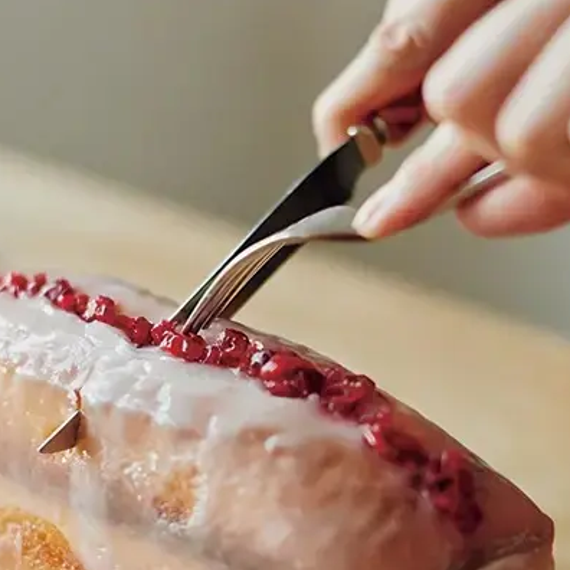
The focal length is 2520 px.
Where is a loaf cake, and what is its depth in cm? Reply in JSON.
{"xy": [205, 527], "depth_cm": 50.6}
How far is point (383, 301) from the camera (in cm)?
76.7
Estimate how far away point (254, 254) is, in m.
0.553
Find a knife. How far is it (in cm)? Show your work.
Location: (304, 205)
Edges: (177, 323), (385, 124)
Apparent size = √((385 - 177)² + (323 - 124)²) = 288 px
Physical size ≈ 6.5 cm
Depth = focal length × physical size / apparent size = 2520 × 6.5 / 288 = 56.9 cm
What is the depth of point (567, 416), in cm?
68.9
